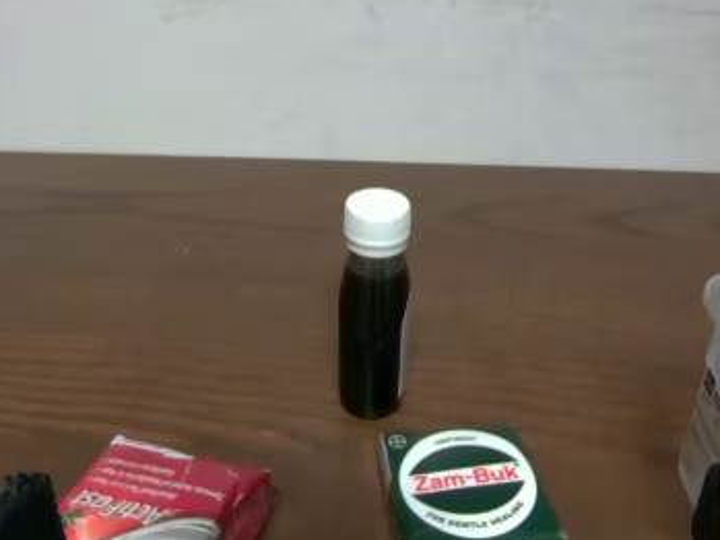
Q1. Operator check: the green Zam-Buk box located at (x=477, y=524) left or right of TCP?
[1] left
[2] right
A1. 2

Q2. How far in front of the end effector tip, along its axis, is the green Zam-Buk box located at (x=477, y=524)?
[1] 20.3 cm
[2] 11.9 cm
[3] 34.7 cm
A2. 2

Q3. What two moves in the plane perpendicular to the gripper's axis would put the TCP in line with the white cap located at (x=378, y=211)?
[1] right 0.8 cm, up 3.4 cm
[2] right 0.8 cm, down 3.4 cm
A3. 2

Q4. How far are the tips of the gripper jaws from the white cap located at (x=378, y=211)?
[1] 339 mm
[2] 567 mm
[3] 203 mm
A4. 3

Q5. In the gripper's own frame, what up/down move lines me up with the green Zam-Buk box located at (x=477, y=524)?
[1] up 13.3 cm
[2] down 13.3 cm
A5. 2

